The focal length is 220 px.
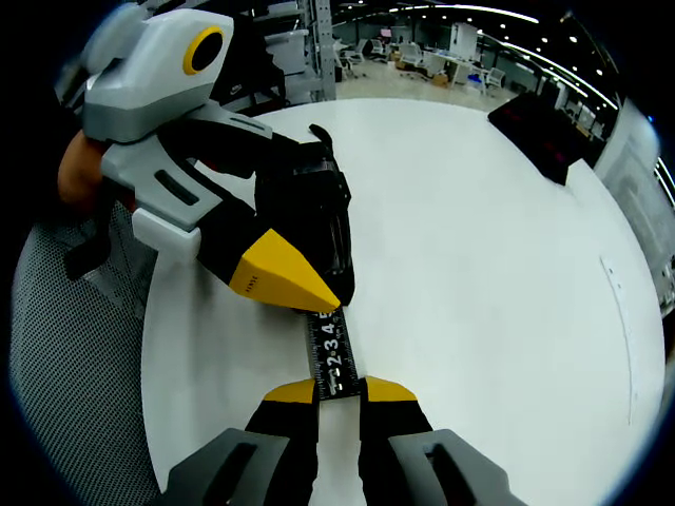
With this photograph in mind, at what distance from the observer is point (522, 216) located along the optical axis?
189mm

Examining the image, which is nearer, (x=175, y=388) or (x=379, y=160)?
(x=175, y=388)

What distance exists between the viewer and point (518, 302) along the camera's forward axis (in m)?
0.142

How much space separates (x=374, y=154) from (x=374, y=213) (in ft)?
0.322

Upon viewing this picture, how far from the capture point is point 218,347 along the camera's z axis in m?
0.136

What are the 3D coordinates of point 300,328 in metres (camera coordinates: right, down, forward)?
(-0.026, 0.040, 0.143)

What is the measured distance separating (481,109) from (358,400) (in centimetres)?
343.4

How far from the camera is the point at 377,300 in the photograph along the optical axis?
150 millimetres

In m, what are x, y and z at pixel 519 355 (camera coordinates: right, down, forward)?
(0.138, 0.068, 0.120)

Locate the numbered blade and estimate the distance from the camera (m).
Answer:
(330,354), 0.120 m

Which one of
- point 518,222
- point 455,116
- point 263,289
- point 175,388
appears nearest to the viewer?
point 263,289

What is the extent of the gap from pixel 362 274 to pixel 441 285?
0.197ft

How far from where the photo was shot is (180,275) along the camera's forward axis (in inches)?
6.56

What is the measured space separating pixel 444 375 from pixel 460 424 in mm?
38

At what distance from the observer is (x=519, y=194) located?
208 millimetres

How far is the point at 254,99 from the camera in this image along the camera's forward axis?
628 mm

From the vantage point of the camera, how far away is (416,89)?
2.208 m

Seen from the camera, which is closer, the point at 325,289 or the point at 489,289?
the point at 325,289
